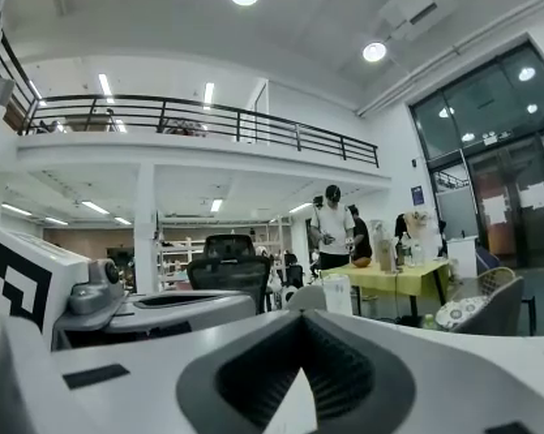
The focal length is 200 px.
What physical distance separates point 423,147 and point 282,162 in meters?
3.71

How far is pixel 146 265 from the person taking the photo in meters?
2.56

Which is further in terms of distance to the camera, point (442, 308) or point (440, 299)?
point (440, 299)

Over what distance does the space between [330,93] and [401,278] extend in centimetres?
520.2

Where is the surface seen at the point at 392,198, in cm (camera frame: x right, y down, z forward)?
(317.3, -48.8, 463.1)

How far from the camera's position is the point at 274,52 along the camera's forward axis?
3826 mm

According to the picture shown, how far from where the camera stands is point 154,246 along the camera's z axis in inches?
108.34

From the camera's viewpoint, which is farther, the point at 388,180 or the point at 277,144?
the point at 388,180

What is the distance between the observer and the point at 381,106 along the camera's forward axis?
467.2cm

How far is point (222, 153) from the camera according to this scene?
10.662 ft

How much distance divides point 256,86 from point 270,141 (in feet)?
7.87

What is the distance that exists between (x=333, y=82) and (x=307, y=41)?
1.47 m

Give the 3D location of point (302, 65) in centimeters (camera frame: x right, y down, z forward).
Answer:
(64.0, -378.2, 415.5)

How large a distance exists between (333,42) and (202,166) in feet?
13.15

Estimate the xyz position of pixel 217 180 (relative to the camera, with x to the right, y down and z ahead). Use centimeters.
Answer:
(-111.8, -73.3, 395.9)

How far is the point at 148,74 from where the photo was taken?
3912mm

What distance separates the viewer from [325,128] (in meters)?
4.54

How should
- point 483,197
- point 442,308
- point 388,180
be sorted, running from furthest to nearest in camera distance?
point 388,180 > point 483,197 > point 442,308

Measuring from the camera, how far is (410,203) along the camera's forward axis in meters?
4.14

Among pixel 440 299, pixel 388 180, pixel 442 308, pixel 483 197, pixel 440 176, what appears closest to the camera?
pixel 442 308

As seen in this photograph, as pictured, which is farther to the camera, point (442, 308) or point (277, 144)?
point (277, 144)

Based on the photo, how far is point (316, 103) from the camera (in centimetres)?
465.0

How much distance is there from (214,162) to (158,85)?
3.44 metres
